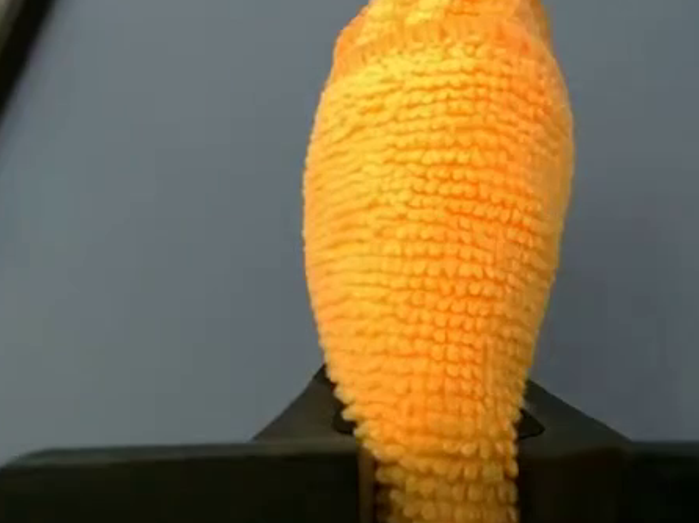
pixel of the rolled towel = 442,443
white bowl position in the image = No white bowl in this image.
